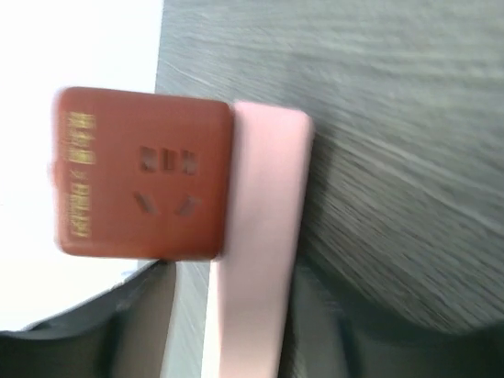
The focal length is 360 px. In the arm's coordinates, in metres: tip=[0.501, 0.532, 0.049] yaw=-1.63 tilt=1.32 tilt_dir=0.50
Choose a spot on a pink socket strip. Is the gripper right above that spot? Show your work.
Pink socket strip: pixel (252, 272)
Where the gripper would land: (233, 263)
Offset right in the picture ≈ 0.019 m
Offset up in the picture ≈ -0.003 m
Picture right, in the arm's axes = (cos(yaw), sin(yaw)) = (cos(-1.63), sin(-1.63)) = (-0.059, -0.998)
Picture up, in the arm's axes = (-sin(yaw), cos(yaw)) = (0.998, -0.059)
Move = offset right × picture right + offset up × picture up = 0.019 × (-0.059, -0.998) + (-0.003) × (0.998, -0.059) = (-0.004, -0.019) m
New position = tip + move = (0.501, 0.532) + (-0.004, -0.019) = (0.497, 0.513) m
Length of the move = √((-0.004)² + (-0.019)²) = 0.019 m
Lined up (within 0.02 m)? 0.019 < 0.02, so yes
